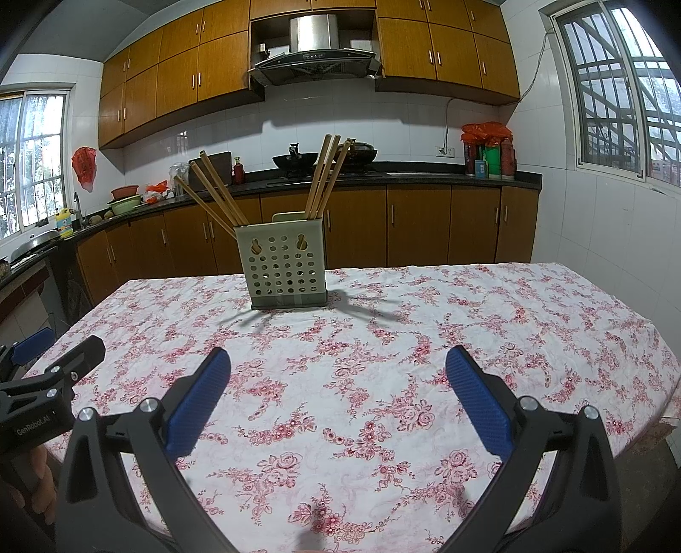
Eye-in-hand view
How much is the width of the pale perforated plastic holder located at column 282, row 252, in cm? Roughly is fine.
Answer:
approximately 13 cm
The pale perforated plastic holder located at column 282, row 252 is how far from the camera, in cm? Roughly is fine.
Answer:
approximately 38 cm
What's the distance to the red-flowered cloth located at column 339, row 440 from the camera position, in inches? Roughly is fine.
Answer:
approximately 8 in
